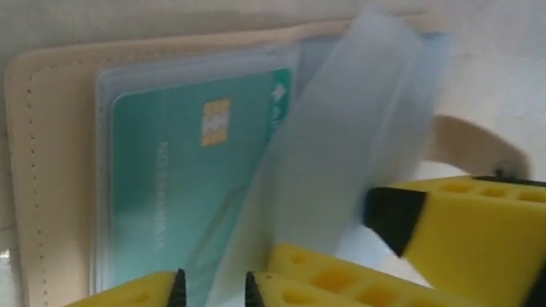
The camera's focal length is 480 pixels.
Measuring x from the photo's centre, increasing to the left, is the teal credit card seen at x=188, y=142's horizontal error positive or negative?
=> positive
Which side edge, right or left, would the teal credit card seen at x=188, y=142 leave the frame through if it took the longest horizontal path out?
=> right
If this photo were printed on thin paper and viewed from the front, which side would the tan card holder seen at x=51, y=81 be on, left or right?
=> left
